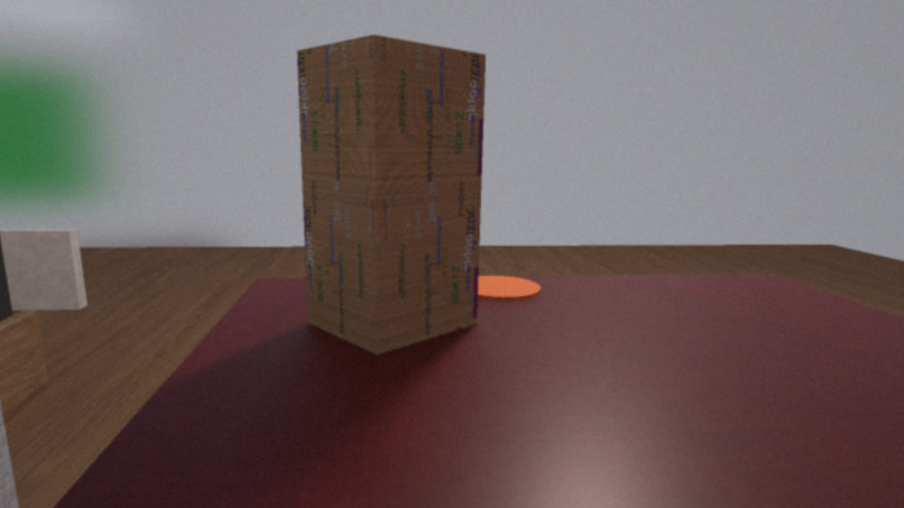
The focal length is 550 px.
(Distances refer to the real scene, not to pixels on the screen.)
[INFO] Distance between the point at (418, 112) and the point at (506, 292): 27.1 centimeters
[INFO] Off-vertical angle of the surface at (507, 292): 89°
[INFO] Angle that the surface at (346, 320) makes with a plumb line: 0°
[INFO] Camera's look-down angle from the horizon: 11°
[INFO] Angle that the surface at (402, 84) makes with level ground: 90°
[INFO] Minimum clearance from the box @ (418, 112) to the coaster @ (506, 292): 7.0 centimeters
